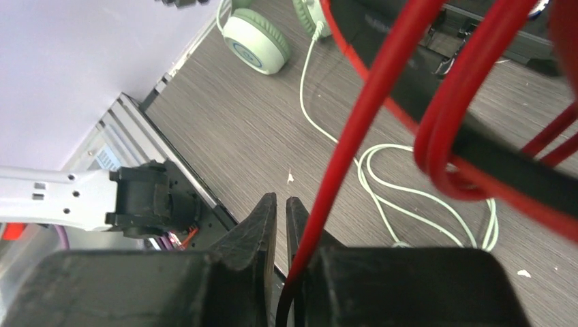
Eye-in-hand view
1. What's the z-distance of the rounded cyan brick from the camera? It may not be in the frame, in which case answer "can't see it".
can't see it
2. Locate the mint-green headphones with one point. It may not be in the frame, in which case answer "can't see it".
<255, 41>
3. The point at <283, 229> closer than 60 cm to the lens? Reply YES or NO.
YES
